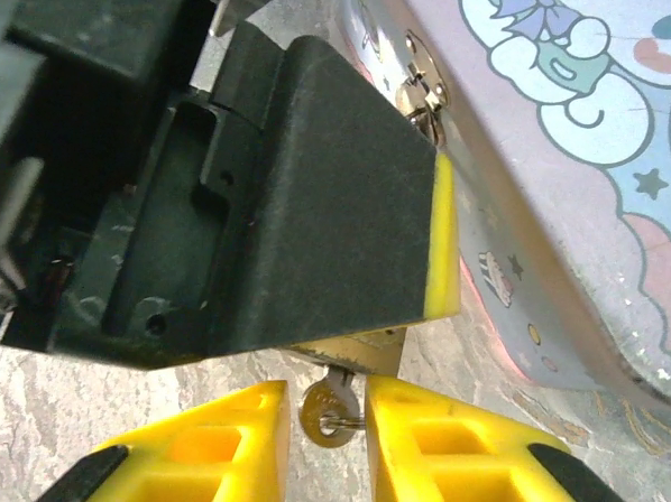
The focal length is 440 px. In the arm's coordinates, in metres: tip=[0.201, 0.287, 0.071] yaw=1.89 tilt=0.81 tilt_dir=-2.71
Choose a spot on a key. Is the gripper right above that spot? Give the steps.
Key: pixel (328, 421)
Going straight down, the gripper lands at: (329, 399)
Error right in the picture ~ 0.000 m
Error up in the picture ~ -0.004 m
Picture right, in the arm's axes = (cos(yaw), sin(yaw)) = (cos(1.89), sin(1.89)) = (-0.314, 0.949)
Picture up, in the arm's axes = (-sin(yaw), cos(yaw)) = (-0.949, -0.314)
Move = error right * picture right + error up * picture up = 0.000 * (-0.314, 0.949) + (-0.004) * (-0.949, -0.314) = (0.004, 0.001) m
Target = tip + move = (0.201, 0.287) + (0.004, 0.001) = (0.205, 0.288) m
Distance to move = sqrt(0.004**2 + 0.001**2) = 0.004 m
Lined up (within 0.02 m)? 0.004 < 0.02, so yes
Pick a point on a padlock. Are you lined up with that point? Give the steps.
Padlock: pixel (350, 354)
Going straight down, the gripper lands at: (329, 399)
Error right in the picture ~ 0.006 m
Error up in the picture ~ 0.009 m
Picture right, in the arm's axes = (cos(yaw), sin(yaw)) = (cos(1.89), sin(1.89)) = (-0.314, 0.949)
Picture up, in the arm's axes = (-sin(yaw), cos(yaw)) = (-0.949, -0.314)
Move = error right * picture right + error up * picture up = 0.006 * (-0.314, 0.949) + 0.009 * (-0.949, -0.314) = (-0.010, 0.003) m
Target = tip + move = (0.201, 0.287) + (-0.010, 0.003) = (0.191, 0.290) m
Distance to move = sqrt((-0.010)**2 + 0.003**2) = 0.010 m
Lined up (within 0.02 m)? 0.010 < 0.02, so yes
